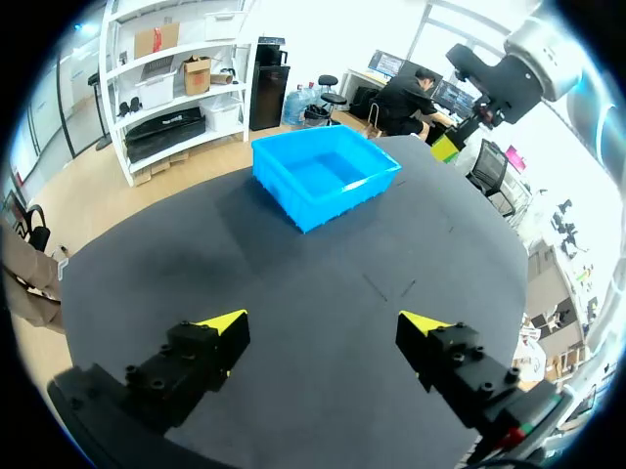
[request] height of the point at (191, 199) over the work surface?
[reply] Approximately 0.0 cm
